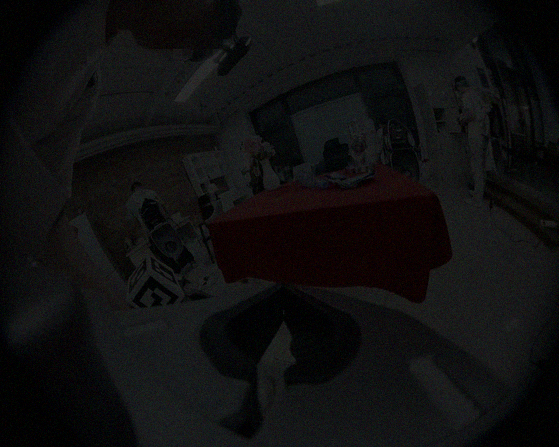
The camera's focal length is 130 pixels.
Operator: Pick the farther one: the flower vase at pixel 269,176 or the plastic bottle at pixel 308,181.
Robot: the flower vase
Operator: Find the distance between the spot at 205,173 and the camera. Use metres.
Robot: roughly 2.7 metres
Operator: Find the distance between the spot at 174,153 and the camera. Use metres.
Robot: roughly 2.2 metres
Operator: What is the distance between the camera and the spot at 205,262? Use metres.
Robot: roughly 1.9 metres
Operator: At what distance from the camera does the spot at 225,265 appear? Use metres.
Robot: roughly 0.6 metres
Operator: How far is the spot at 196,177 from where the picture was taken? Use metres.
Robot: roughly 2.5 metres
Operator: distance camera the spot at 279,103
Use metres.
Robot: roughly 2.6 metres
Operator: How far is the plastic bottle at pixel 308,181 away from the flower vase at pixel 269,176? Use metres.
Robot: roughly 0.4 metres
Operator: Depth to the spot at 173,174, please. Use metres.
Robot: roughly 2.2 metres
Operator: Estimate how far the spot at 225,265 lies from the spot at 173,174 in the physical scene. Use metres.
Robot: roughly 2.9 metres
